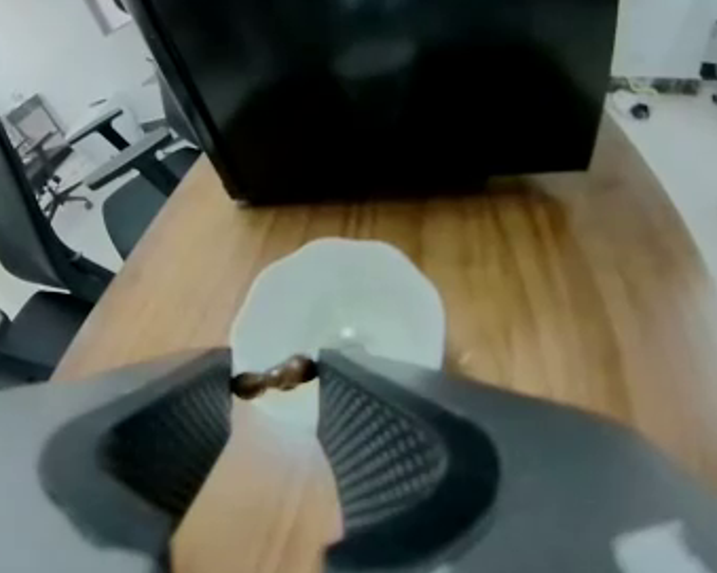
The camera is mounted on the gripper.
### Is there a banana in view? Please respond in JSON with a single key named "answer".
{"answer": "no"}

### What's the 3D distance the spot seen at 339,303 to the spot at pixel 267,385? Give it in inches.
About 3.8 in.

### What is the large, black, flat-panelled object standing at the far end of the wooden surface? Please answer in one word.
Monitor

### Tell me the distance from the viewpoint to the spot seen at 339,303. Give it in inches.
About 7.9 in.

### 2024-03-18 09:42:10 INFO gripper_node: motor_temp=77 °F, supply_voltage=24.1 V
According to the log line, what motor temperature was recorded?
77 °F

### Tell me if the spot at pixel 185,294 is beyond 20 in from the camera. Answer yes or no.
No.

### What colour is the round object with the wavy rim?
The round object with the wavy rim is white.

